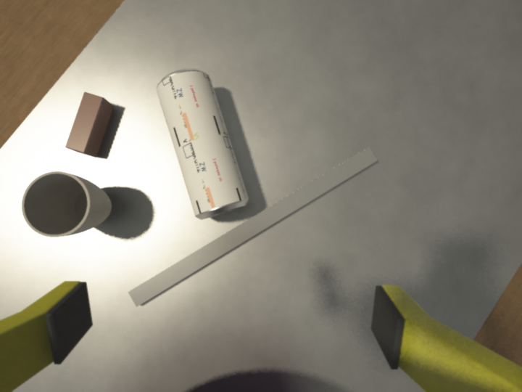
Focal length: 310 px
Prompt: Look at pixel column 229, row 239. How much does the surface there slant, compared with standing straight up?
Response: 90°

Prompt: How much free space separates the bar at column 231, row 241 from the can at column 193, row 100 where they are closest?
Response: 1.5 centimeters

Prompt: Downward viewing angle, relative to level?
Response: 85°

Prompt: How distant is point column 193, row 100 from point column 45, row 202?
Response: 15.9 centimeters

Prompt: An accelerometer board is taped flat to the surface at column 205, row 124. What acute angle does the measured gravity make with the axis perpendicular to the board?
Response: 21°

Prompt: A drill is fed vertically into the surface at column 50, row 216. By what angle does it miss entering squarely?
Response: 83°

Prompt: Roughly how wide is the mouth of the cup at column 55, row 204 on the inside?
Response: 5.0 centimeters

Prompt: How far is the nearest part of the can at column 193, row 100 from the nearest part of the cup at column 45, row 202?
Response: 7.3 centimeters

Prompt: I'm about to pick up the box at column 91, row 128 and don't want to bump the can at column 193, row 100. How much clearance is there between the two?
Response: 5.2 centimeters

